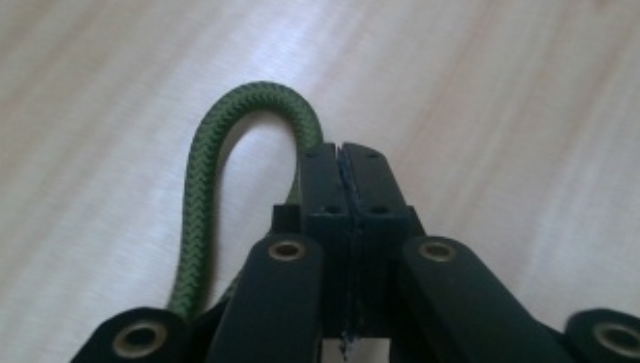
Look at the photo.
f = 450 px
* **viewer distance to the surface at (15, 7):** 120mm
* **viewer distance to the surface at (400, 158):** 122mm
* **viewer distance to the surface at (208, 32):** 124mm
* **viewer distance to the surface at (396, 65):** 129mm
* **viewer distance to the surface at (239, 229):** 112mm
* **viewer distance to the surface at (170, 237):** 109mm
